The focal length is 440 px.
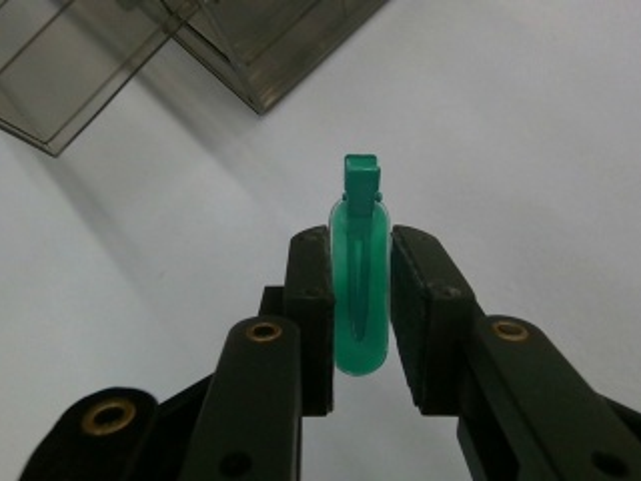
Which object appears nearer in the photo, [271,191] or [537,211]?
[537,211]

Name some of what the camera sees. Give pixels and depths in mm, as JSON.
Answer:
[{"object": "small green plastic clip", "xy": [361, 275], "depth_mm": 95}]

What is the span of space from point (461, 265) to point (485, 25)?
120 millimetres

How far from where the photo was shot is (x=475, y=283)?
176 millimetres

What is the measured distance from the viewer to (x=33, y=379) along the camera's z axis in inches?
7.93

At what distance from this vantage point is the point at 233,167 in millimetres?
212

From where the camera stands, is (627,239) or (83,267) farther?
(83,267)

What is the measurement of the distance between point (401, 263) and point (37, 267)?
204mm

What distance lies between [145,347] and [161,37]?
0.423 ft

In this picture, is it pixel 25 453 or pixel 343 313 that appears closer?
pixel 343 313

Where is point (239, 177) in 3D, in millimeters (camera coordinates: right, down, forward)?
(-39, -30, 210)

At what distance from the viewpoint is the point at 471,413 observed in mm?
75

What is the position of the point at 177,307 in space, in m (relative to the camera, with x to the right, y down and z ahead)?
(-0.065, 0.030, 0.197)

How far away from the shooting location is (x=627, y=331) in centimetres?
16.1

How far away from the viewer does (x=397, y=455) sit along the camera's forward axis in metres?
0.164

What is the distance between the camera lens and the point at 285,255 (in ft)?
0.638

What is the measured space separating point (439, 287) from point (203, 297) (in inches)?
5.55

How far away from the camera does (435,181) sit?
0.191m
